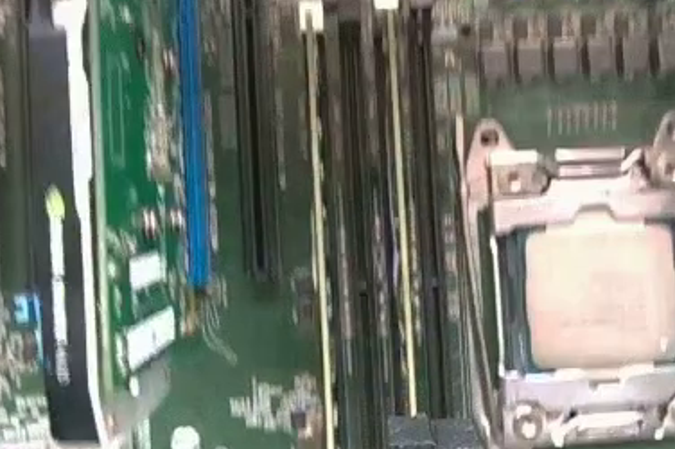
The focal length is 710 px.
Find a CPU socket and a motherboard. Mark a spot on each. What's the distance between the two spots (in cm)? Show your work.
CPU socket: pixel (605, 338), depth ≈ 20.2 cm
Motherboard: pixel (446, 96), depth ≈ 21.0 cm
Gap in the image plane ≈ 8.3 cm
Depth gap = 21.0 − 20.2 = 0.8 cm
Straight-line distance = √(gap in the image plane² + depth gap²) = √(8.3² + 0.8²) = 8.3 cm
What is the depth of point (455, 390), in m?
0.205
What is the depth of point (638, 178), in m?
0.207
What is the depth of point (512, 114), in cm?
21.0
